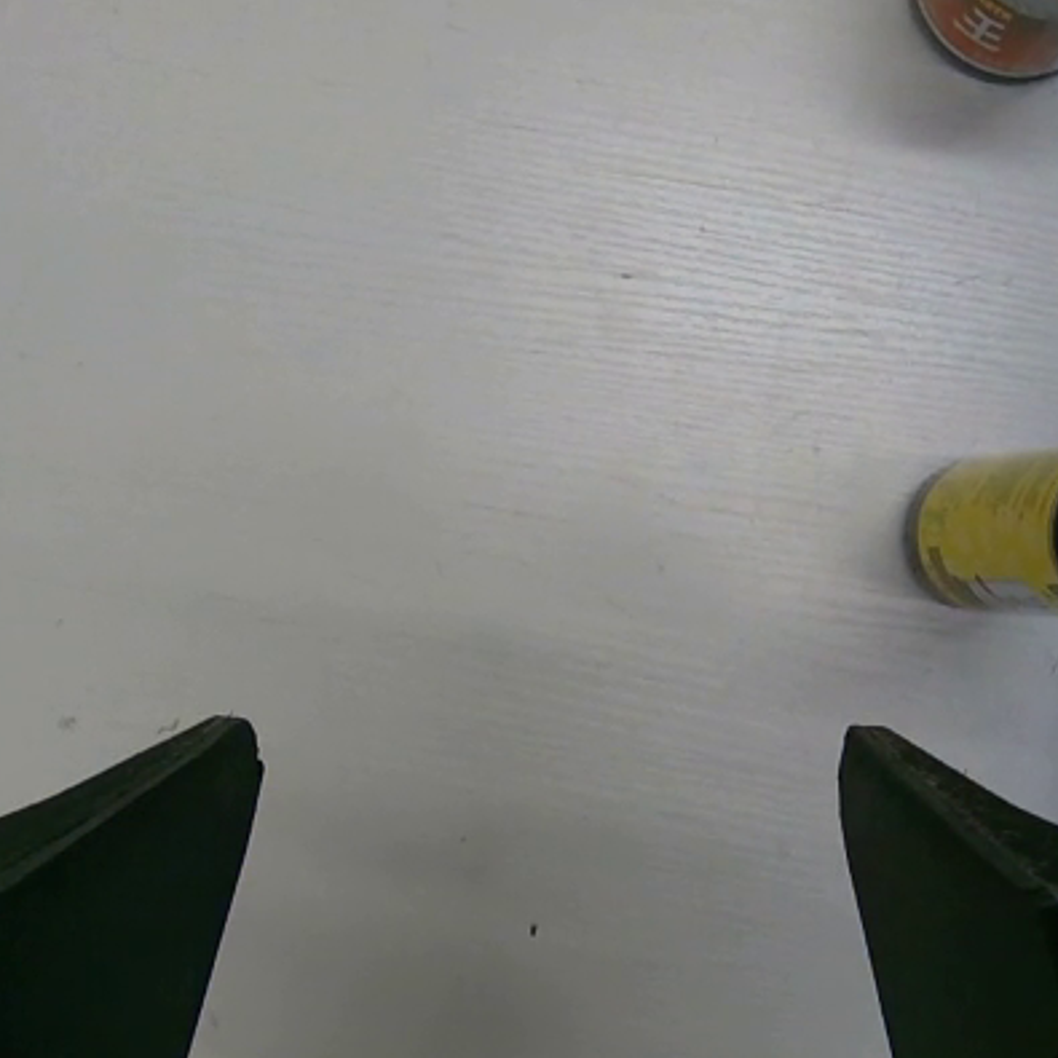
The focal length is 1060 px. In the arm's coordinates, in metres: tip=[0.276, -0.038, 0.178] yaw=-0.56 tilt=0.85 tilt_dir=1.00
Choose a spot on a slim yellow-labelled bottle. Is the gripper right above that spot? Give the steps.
Slim yellow-labelled bottle: at (1027, 531)
Going straight down, the gripper lands at: (564, 662)
Error right in the picture ≈ 0.101 m
Error up in the picture ≈ 0.034 m
Picture right, in the arm's axes = (cos(yaw), sin(yaw)) = (cos(-0.56), sin(-0.56)) = (0.847, -0.531)
Picture up, in the arm's axes = (-sin(yaw), cos(yaw)) = (0.531, 0.847)
Move = error right · picture right + error up · picture up = 0.101 · (0.847, -0.531) + 0.034 · (0.531, 0.847) = (0.104, -0.025) m
New position = tip + move = (0.276, -0.038) + (0.104, -0.025) = (0.380, -0.063) m
Length of the move = √(0.104² + (-0.025)²) = 0.107 m
Lined up (within 0.02 m)? 0.107 ≥ 0.02, so no
